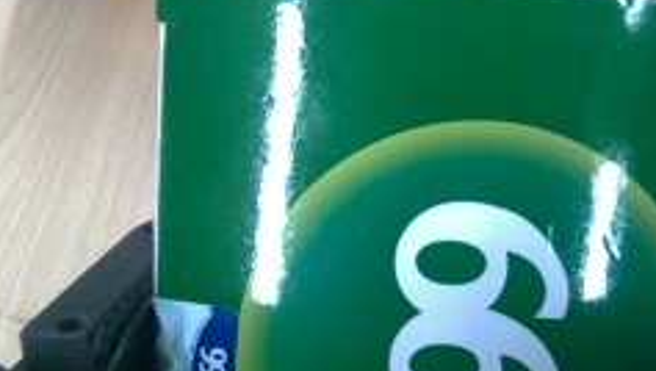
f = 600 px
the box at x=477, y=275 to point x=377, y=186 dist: 1.6cm
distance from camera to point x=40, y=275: 32.5cm
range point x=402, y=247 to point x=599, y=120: 2.8cm
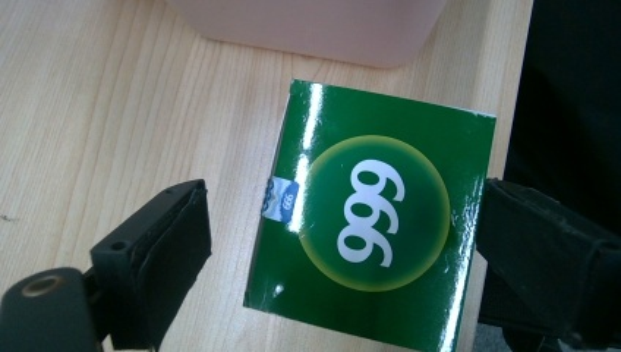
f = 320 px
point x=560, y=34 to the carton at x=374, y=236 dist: 18.5cm
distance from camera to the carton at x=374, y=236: 11.1cm
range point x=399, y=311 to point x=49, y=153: 23.5cm
